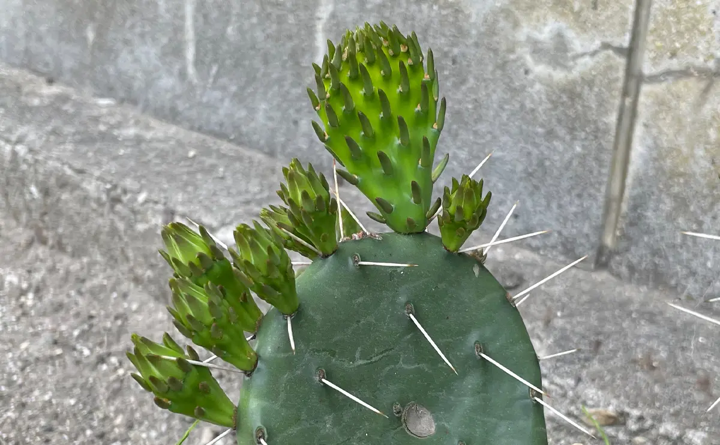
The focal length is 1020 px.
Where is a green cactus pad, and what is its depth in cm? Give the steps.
Pixel: (395, 354)
Endpoints: (258, 363), (530, 345)
Span in the image = sqrt((530 - 258)^2 + (363 - 345)^2) = 273 px
Real span: about 9.6 cm
Distance = focal length * real span / span in the image = 1020 * 9.6 / 273 = 35.9 cm
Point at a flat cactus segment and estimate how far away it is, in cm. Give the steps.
Pixel: (381, 119)
Endpoints: (359, 27), (407, 232)
Span in the image = sqrt((407 - 359)^2 + (232 - 27)^2) = 211 px
Real span: about 7.4 cm
Distance = focal length * real span / span in the image = 1020 * 7.4 / 211 = 35.8 cm
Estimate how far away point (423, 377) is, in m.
0.36
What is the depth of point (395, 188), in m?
0.36
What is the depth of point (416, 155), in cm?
36.1
